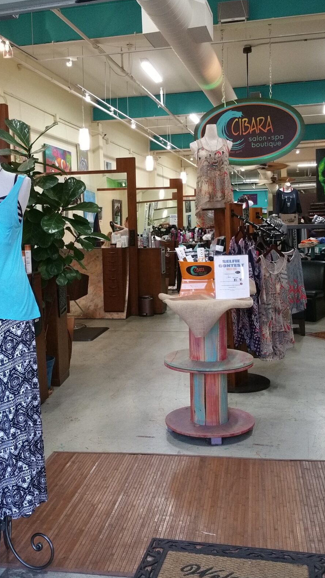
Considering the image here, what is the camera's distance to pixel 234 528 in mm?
2401

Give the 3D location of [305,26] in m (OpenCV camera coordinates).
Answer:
(2.52, -4.62, 9.00)

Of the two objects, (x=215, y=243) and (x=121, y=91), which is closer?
(x=215, y=243)

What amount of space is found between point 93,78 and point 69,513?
11.0m

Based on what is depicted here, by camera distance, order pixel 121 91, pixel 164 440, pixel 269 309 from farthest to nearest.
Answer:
pixel 121 91 → pixel 269 309 → pixel 164 440

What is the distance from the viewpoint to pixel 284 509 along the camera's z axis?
101 inches

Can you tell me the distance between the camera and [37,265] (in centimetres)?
412

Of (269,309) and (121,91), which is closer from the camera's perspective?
(269,309)

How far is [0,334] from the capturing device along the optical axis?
201 cm

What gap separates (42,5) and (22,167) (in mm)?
1572

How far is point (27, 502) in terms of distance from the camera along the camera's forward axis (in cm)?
208

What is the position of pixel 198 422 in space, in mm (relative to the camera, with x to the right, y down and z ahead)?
(237, 895, 3493)

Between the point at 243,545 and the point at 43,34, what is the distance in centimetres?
739

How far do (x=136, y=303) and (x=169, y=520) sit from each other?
5.92 m

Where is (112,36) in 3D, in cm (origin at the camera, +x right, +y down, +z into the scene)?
(-75, -380, 765)

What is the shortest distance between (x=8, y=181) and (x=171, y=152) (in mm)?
17995

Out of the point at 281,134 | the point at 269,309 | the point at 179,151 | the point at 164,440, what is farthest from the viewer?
the point at 179,151

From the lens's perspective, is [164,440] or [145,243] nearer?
[164,440]

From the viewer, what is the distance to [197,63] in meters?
7.62

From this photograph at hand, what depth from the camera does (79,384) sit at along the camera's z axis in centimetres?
474

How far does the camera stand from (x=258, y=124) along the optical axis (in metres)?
6.10

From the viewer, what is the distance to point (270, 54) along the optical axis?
9.38 meters

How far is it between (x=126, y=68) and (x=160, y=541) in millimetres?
10708
